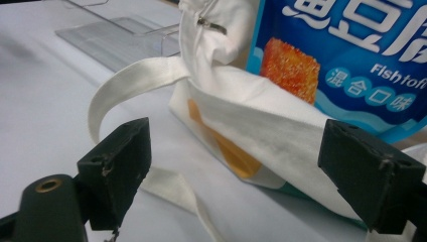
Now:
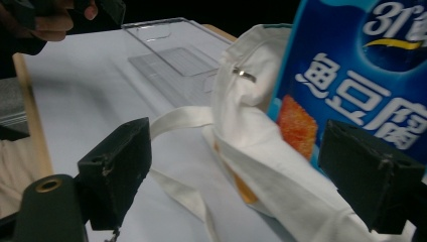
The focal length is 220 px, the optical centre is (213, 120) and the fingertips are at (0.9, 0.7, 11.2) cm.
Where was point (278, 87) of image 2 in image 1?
[257, 33]
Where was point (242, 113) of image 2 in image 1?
[216, 72]
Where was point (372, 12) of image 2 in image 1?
out of view
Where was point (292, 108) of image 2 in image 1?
[281, 52]
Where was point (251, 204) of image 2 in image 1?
[248, 178]
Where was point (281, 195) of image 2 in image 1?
[302, 153]
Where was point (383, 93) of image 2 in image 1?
[404, 5]
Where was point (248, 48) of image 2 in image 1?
out of view
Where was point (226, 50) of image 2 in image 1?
out of view
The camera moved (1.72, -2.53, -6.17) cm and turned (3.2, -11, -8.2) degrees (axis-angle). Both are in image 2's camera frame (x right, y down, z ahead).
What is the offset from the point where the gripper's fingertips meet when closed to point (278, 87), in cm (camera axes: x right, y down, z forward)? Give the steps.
Same point in image 1: (257, 33)
Lens distortion: small
With the camera's turn undone = (257, 33) rotated by (-3.2, 11, 8.2) degrees = (314, 52)
Shift in x = 314 - 278 = 36 px
Pixels from centre = 314 - 213 = 101 px
Depth = (focal length × move right - pixels from centre × move ahead) / shift = (220 × 1.72 - 101 × (-6.17)) / 36 = (378.4 - (-623.17)) / 36 = 1001.57 / 36 = 27.8 cm
Right of the camera ≈ 8.3 cm
Down from the camera ≈ -4.3 cm
Offset = (right, down, depth) - fingertips = (8.3, -4.3, 27.8) - (0.9, 0.7, 11.2) = (7.4, -5.0, 16.6) cm
If I closed now, would that point be between the fingertips? no
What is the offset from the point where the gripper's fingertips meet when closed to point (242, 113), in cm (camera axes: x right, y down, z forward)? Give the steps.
Same point in image 1: (216, 72)
Lens distortion: small
With the camera's turn undone = (216, 72) rotated by (-3.2, 11, 8.2) degrees = (265, 88)
Shift in y = 88 - 113 = -25 px
Pixels from centre = 88 - 120 = -32 px
Depth = (focal length × move down - pixels from centre × move ahead) / shift = (220 × (-2.53) - (-32) × (-6.17)) / (-25) = (-556.6 - 197.44) / (-25) = -754.04 / (-25) = 30.2 cm
Right of the camera = (x - centre x) × depth / focal length = (242 - 213) × 30.2 / 220 = 4.0 cm
Down from the camera = (y - centre y) × depth / focal length = (113 - 120) × 30.2 / 220 = -1.0 cm
Offset = (right, down, depth) - fingertips = (4.0, -1.0, 30.2) - (0.9, 0.7, 11.2) = (3.1, -1.7, 19.0) cm
If I closed now, would that point be between the fingertips? no
